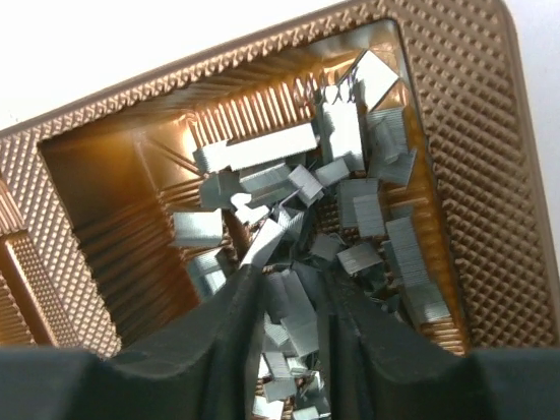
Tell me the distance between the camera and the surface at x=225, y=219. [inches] approx. 6.0 in
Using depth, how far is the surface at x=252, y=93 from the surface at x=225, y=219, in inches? approx. 1.7 in
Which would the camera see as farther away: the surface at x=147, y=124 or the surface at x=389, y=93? the surface at x=147, y=124
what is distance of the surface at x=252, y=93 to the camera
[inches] approx. 5.5 in
